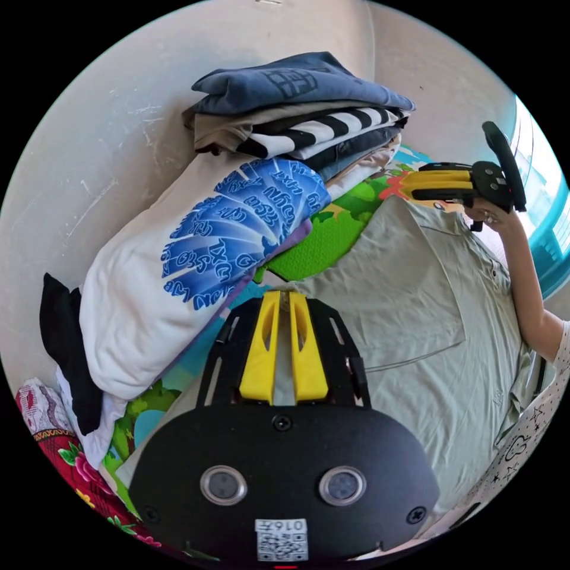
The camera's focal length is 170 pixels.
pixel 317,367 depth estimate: 70 mm.
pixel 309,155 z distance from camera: 201 mm.
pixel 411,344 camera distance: 194 mm.
